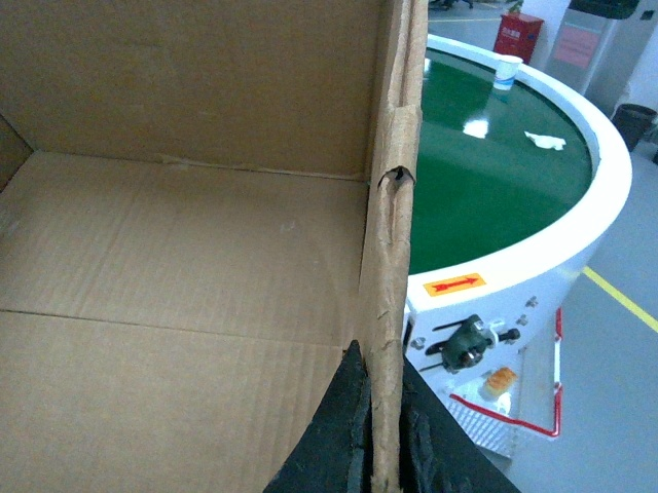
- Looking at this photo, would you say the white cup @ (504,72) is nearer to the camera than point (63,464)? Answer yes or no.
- No
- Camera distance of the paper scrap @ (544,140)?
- 101.3cm
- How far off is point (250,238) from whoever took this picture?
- 30.3cm
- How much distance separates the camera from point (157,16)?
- 22.6cm
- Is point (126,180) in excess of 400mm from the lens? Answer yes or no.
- No
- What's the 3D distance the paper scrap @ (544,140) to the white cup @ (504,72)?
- 37.4cm
